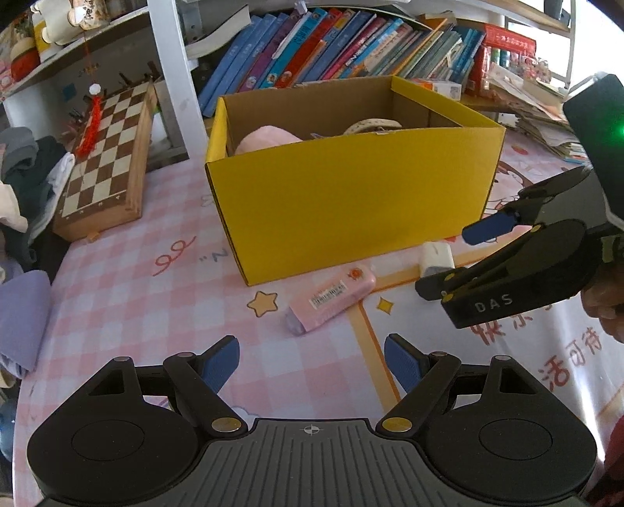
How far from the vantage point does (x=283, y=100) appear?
12.69 inches

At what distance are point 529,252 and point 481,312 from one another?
0.040 m

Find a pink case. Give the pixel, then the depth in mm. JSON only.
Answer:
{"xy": [332, 298], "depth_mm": 211}

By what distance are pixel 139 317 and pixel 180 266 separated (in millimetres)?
68

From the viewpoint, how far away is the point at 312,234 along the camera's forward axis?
8.71 inches

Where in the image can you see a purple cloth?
(23, 316)

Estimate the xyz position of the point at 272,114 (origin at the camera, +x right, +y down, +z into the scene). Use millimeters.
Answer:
(-51, -197, 333)

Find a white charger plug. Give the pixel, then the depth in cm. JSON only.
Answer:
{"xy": [436, 255], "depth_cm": 21.8}

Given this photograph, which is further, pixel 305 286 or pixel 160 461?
pixel 305 286

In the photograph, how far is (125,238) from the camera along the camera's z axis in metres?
0.316

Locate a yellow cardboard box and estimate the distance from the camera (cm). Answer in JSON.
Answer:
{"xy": [350, 202], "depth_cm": 20.7}

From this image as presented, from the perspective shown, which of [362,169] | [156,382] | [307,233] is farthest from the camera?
[307,233]

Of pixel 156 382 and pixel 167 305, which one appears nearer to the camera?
pixel 156 382

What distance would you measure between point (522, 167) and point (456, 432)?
1.630 feet

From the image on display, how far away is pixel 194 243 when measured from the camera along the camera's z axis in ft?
0.963

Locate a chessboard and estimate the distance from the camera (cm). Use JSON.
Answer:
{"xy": [105, 156], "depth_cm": 32.4}

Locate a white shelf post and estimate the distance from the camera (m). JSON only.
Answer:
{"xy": [176, 77], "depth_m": 0.346}

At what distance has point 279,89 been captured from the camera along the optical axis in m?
0.312

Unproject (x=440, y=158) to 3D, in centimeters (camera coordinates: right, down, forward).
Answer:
(9.7, -8.4, 19.6)

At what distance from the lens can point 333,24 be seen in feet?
1.316

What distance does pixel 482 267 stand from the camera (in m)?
0.141

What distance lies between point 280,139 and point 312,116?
127 millimetres

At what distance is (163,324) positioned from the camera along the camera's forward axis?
0.226 m
